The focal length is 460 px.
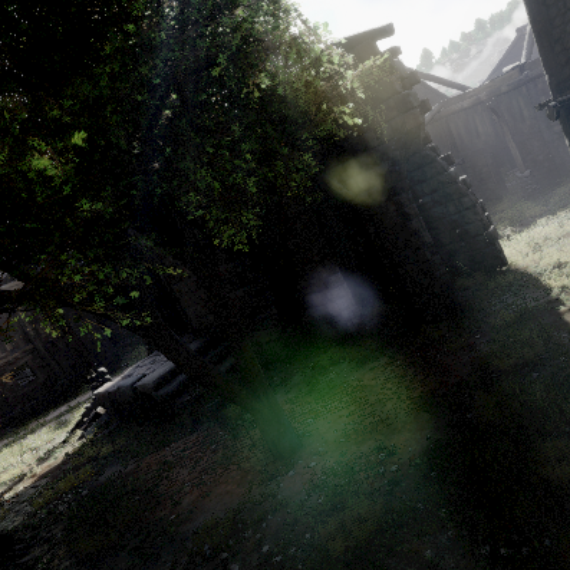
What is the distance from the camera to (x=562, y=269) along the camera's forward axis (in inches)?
428

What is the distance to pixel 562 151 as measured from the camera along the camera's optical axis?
18.9 metres

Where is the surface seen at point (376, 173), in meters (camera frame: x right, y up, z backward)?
(2.14, 2.60, -10.16)

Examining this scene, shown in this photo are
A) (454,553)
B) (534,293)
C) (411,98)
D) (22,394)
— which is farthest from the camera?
(22,394)

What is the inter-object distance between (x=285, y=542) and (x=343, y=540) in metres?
0.93

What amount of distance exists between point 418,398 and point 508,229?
38.0 feet

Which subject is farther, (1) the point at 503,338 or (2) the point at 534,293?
(2) the point at 534,293

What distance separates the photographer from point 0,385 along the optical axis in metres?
23.8

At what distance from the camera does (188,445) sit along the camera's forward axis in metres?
10.5

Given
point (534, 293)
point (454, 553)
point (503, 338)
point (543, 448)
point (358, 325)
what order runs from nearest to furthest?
point (454, 553)
point (543, 448)
point (503, 338)
point (534, 293)
point (358, 325)

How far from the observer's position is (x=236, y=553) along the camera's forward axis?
6.42 meters

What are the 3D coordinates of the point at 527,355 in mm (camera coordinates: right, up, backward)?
(3944, -1132, -7118)

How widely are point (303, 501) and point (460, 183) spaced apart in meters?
9.36

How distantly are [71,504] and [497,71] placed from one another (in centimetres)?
3879

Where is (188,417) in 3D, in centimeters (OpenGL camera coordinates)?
(-209, -295, -1141)

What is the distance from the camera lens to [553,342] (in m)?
7.33

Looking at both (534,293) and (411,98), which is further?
(534,293)

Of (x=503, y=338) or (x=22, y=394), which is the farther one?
(x=22, y=394)

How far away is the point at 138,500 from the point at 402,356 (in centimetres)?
553

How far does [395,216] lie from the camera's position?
10376 millimetres

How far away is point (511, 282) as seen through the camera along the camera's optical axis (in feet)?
36.7

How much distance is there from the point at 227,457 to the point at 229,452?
23 centimetres

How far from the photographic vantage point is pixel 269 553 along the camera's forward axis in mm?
6065
